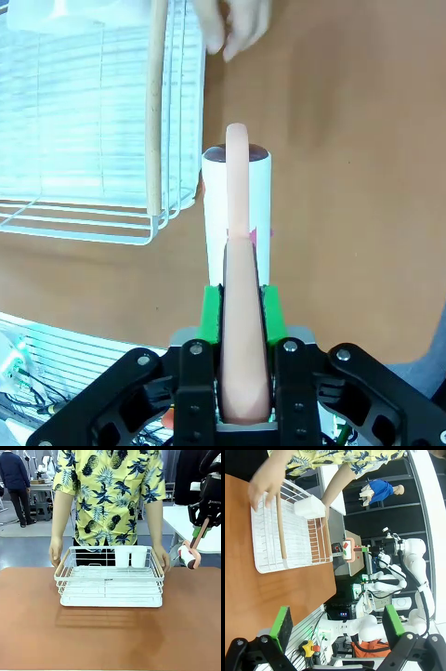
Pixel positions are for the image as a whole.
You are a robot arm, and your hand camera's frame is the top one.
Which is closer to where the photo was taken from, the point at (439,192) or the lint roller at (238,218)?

lint roller at (238,218)

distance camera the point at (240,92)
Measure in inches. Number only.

15.3

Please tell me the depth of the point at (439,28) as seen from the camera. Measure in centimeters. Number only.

30.9

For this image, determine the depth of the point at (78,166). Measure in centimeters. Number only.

46.0

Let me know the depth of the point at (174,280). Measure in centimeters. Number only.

49.0

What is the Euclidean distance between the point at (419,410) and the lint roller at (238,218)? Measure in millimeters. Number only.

123

